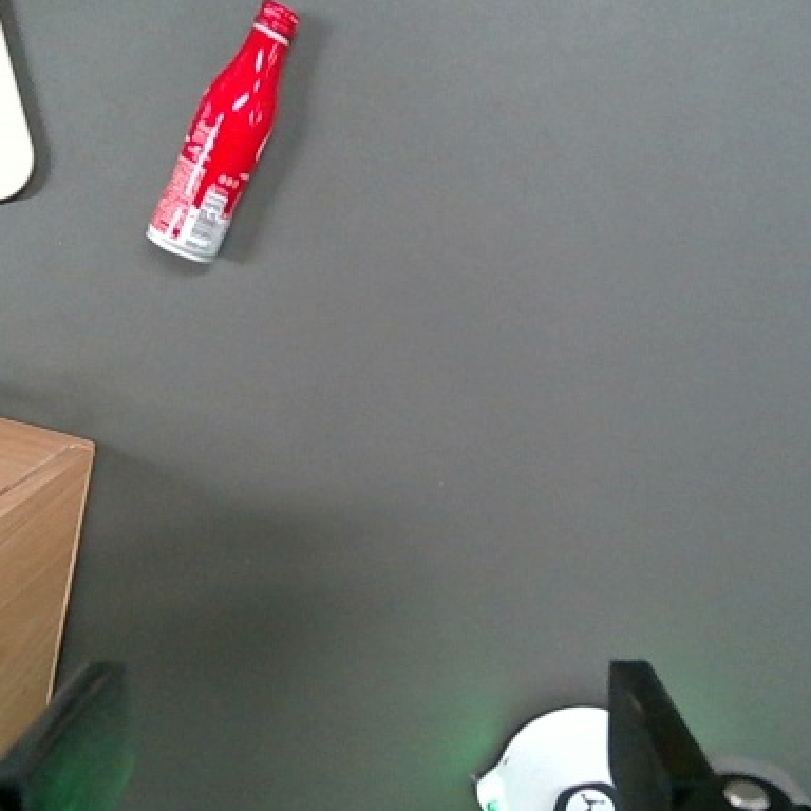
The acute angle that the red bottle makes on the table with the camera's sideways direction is 63°.
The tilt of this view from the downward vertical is 14°.
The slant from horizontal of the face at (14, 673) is 89°.
